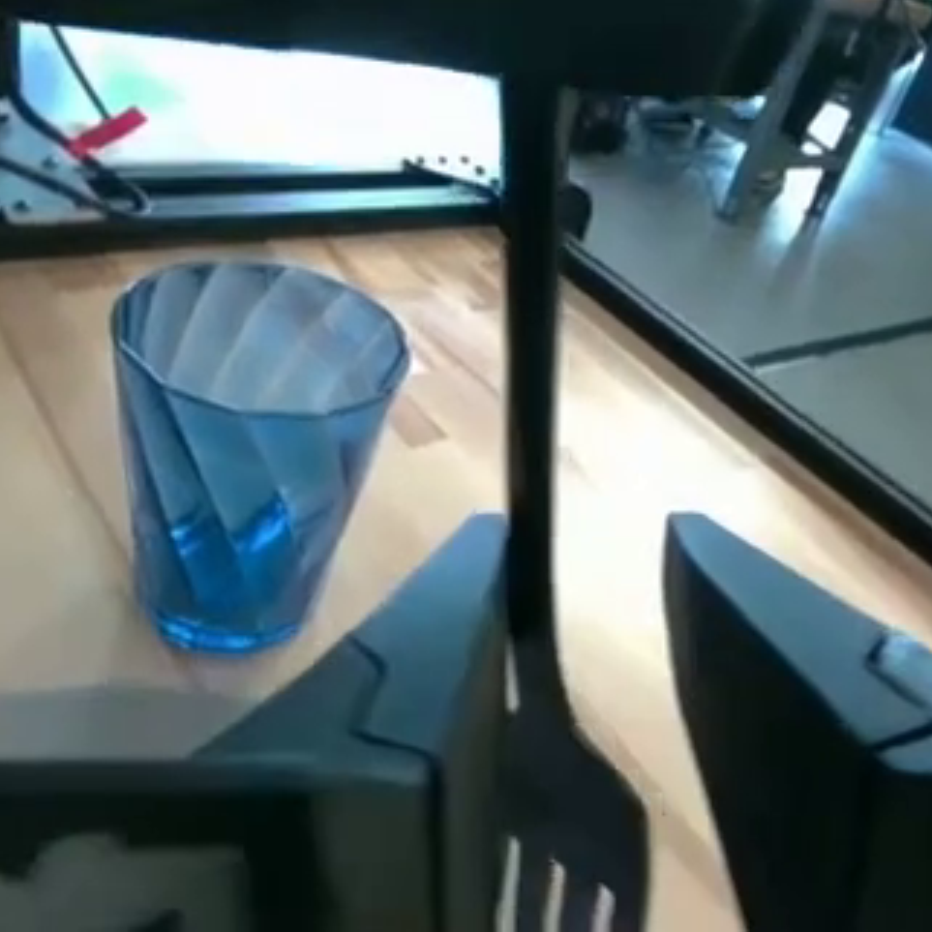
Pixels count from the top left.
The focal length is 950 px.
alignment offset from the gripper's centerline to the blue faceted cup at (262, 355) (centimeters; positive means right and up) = (-10, -4)
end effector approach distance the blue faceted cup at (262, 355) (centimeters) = 21
